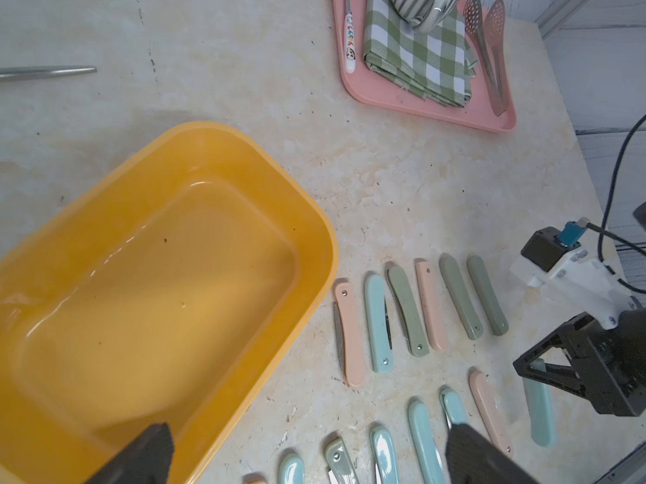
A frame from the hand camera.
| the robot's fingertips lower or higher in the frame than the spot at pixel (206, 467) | Higher. |
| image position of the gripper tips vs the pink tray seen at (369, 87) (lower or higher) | Lower. |
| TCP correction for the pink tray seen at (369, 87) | Right: 9.6 cm, up: 11.0 cm. |
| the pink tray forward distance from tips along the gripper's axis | 37.9 cm. |
